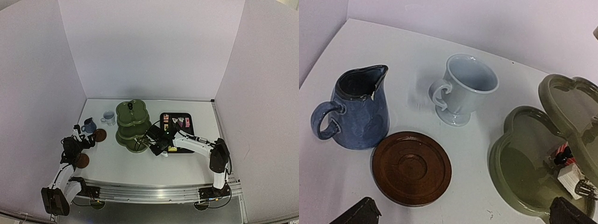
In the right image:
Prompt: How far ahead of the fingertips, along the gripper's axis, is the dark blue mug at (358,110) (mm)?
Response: 130 millimeters.

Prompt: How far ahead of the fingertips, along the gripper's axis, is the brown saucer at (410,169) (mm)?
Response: 137 millimeters.

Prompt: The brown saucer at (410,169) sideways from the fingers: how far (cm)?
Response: Left by 7.4 centimeters.

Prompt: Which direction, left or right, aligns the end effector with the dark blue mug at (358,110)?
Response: Left.

